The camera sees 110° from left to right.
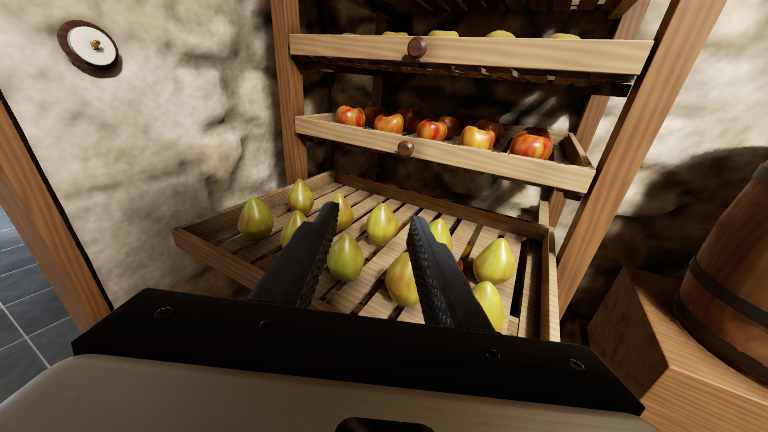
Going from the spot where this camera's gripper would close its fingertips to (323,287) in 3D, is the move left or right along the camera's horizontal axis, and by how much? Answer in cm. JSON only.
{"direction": "left", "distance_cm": 8.5}

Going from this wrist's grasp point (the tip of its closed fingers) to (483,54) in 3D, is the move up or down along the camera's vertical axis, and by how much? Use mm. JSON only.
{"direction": "up", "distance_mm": 248}

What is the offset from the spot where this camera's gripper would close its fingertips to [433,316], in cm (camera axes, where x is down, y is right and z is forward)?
(3.8, 3.0, -8.9)

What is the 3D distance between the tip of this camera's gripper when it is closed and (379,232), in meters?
0.283

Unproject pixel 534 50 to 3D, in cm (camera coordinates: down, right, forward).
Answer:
(-23.0, 20.9, 37.7)

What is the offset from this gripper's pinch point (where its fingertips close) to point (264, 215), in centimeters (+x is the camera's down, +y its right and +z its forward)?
(-0.7, -20.5, 27.4)

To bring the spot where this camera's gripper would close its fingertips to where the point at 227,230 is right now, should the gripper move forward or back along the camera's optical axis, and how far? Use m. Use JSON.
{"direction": "forward", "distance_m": 0.329}

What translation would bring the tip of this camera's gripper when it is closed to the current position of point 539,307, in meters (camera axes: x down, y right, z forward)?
(0.134, 0.245, 0.206)

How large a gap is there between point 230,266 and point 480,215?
51.6 cm

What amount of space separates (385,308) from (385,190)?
40.3 cm

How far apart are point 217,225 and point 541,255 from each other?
0.640 metres

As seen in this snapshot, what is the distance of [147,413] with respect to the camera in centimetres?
4.4

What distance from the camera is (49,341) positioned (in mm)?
1189

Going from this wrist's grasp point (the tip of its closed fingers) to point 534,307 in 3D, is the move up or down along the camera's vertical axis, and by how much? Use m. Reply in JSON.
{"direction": "down", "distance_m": 0.134}

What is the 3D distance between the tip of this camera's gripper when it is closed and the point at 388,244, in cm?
33.4

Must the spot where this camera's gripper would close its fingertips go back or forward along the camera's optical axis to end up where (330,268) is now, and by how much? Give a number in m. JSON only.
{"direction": "forward", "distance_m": 0.198}

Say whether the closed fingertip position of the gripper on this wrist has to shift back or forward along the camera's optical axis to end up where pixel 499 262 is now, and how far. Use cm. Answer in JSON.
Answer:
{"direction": "forward", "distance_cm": 19.8}

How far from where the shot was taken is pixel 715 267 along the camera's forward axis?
51.3 cm

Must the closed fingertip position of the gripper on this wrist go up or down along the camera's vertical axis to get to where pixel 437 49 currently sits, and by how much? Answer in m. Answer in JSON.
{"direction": "up", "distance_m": 0.272}

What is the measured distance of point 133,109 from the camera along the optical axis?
0.594m
